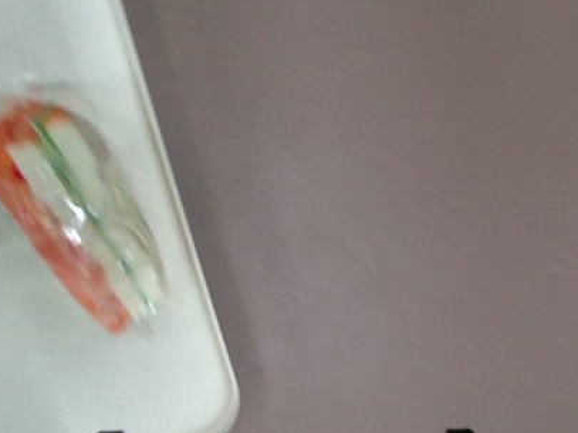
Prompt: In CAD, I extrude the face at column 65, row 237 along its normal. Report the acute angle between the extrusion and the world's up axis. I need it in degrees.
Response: 17°

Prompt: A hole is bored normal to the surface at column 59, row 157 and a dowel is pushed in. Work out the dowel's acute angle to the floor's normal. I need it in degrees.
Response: 32°

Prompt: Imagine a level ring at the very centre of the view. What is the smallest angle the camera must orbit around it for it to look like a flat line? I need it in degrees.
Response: 80°

